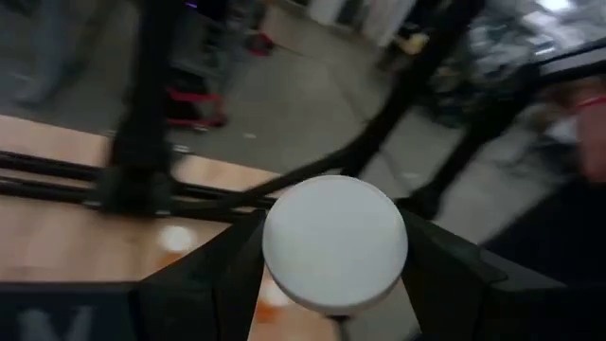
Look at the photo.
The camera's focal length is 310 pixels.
Input: Give the straight-line distance between the round white cap at pixel x=335, y=241 and the tool tip. A rough figure will do.
Output: 1 centimetre
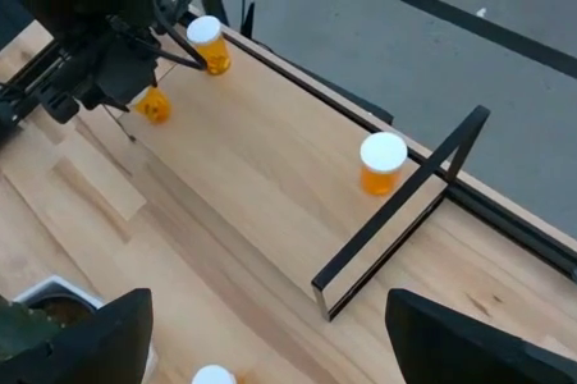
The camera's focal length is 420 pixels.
Input: Give the straight-line distance between the white cap at pixel x=384, y=151 and the tool tip.
(A) 35 centimetres
(B) 70 centimetres
Output: (A) 35 centimetres
